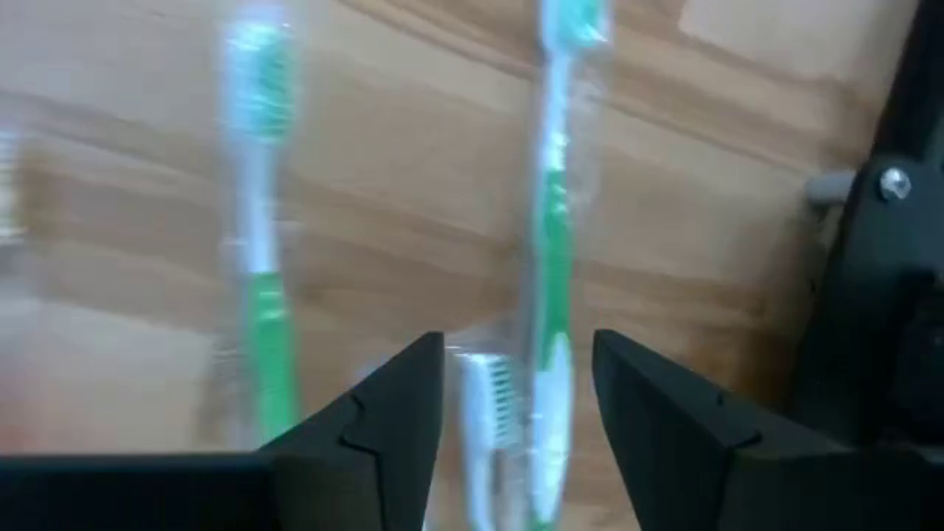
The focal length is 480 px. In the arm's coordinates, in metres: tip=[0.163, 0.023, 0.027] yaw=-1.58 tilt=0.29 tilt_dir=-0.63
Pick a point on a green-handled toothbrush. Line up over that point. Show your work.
Green-handled toothbrush: at (550, 221)
Where the gripper would land: (488, 305)
Error right in the image ≈ 0.021 m
Error up in the image ≈ 0.027 m
Image right, in the arm's axes = (cos(yaw), sin(yaw)) = (cos(-1.58), sin(-1.58)) = (-0.009, -1.000)
Image up, in the arm's axes = (-sin(yaw), cos(yaw)) = (1.000, -0.009)
Move = error right * image right + error up * image up = 0.021 * (-0.009, -1.000) + 0.027 * (1.000, -0.009) = (0.027, -0.021) m
Target = tip + move = (0.163, 0.023) + (0.027, -0.021) = (0.190, 0.002) m
Distance to move = sqrt(0.027^2 + (-0.021)^2) = 0.034 m
Lined up to begin with (within 0.02 m)? 0.034 >= 0.02, so no
